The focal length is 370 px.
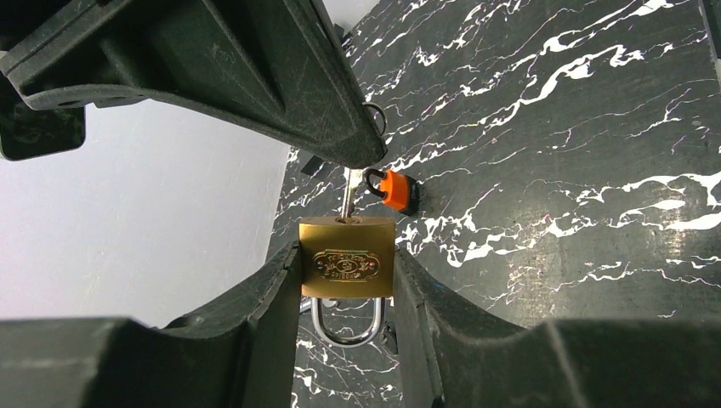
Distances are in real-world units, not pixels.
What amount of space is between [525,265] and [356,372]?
23.4 centimetres

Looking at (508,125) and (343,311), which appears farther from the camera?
(343,311)

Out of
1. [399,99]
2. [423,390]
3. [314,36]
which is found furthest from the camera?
[399,99]

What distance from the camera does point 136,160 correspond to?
26.02 inches

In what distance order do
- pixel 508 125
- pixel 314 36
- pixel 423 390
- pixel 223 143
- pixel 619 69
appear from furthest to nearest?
1. pixel 223 143
2. pixel 508 125
3. pixel 619 69
4. pixel 314 36
5. pixel 423 390

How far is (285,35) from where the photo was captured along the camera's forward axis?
110mm

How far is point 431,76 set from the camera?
488 mm

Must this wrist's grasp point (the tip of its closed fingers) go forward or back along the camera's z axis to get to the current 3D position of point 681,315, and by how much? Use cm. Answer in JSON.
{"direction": "forward", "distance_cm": 6.1}

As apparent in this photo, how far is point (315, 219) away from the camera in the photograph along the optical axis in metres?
0.143

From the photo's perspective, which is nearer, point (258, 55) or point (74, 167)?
point (258, 55)

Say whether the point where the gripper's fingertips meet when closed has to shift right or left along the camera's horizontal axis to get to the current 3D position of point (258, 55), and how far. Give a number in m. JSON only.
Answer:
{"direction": "left", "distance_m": 0.027}

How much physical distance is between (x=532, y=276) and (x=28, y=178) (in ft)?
2.329

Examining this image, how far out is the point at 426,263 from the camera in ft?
1.276

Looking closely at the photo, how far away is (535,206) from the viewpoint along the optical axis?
1.010 feet

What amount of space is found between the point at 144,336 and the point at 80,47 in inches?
4.47

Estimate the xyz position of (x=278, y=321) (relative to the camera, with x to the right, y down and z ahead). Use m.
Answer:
(-0.019, 0.028, 0.090)

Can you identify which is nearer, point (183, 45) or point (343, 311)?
point (183, 45)

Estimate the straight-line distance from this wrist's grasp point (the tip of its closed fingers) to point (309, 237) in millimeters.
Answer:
19

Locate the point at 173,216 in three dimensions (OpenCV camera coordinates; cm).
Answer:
(-33.7, 1.6, 68.2)

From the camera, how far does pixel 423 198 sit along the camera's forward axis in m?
0.425

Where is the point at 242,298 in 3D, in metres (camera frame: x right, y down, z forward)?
(-0.027, 0.022, 0.089)

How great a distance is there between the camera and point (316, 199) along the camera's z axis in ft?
2.150

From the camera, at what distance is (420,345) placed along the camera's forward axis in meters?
0.078

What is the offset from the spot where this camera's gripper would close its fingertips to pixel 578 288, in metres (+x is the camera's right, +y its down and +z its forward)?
(0.163, 0.040, 0.111)

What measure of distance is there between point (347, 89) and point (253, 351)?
3.25 inches

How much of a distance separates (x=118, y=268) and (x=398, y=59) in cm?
57.6

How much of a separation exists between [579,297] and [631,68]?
17.9cm
